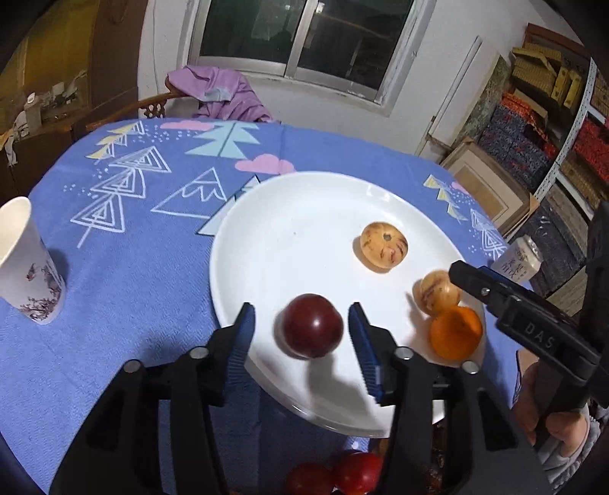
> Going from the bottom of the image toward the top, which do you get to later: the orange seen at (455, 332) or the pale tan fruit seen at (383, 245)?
The pale tan fruit.
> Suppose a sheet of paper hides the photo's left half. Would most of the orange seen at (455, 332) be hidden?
No.
